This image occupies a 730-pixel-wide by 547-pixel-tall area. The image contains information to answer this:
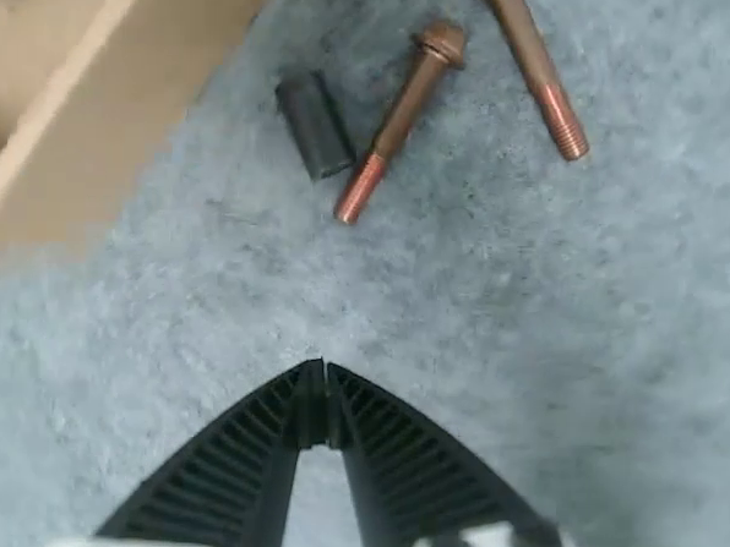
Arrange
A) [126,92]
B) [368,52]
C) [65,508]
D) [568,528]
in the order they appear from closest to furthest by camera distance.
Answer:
1. [126,92]
2. [368,52]
3. [568,528]
4. [65,508]

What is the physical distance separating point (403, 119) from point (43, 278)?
159 millimetres

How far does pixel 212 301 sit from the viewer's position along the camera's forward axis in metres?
0.22

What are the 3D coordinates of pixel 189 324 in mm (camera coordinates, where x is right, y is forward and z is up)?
(-71, 222, -21)

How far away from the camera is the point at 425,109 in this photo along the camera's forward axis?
0.20 metres

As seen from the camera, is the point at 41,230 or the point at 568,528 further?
the point at 568,528

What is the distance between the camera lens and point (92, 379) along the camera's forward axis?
0.755 ft

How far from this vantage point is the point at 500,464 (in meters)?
0.22

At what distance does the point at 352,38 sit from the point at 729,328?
171 millimetres

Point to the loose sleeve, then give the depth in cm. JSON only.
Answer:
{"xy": [314, 124], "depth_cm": 18.9}

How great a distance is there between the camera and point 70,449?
0.777 feet

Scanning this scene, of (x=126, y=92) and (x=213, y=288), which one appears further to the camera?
(x=213, y=288)

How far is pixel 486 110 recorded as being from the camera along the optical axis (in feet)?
0.65

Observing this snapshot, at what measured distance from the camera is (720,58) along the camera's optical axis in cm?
18.8

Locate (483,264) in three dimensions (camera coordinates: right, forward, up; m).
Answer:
(0.044, 0.207, 0.003)

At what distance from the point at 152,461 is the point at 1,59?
6.74 inches

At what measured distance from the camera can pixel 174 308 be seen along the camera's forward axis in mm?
221

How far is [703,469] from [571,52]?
162mm
